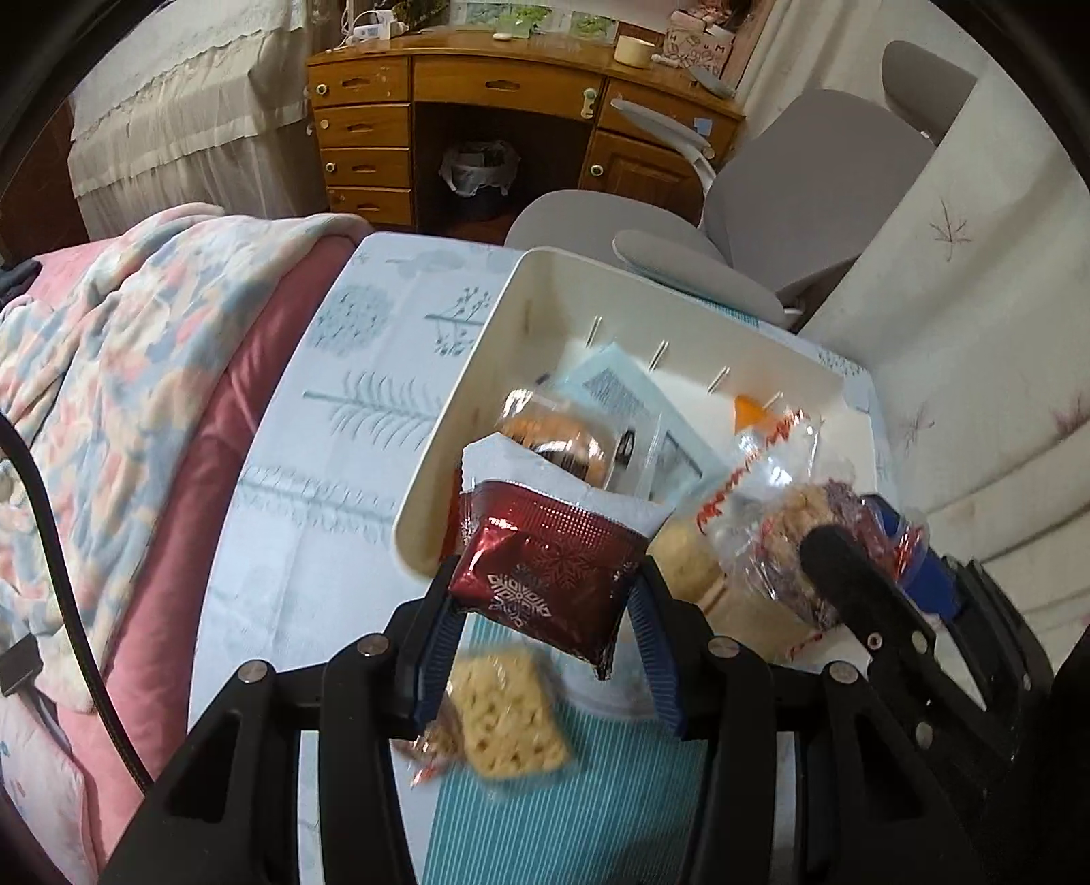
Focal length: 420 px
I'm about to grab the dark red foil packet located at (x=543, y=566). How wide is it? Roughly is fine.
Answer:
That'd be about 43 millimetres.
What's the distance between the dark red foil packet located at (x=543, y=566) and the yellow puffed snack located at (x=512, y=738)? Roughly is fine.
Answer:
185 millimetres
